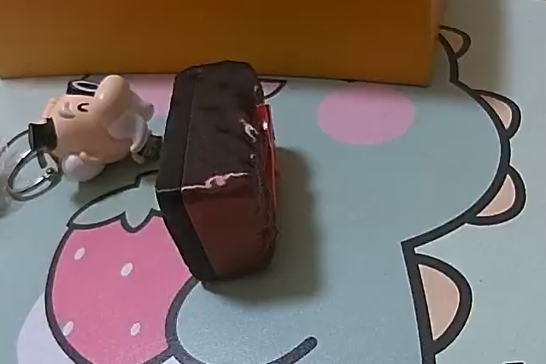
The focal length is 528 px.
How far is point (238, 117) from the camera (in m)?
0.135
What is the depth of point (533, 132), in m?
0.173
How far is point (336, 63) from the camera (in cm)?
19.4
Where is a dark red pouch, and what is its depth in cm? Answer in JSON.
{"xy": [224, 189], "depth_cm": 12.3}
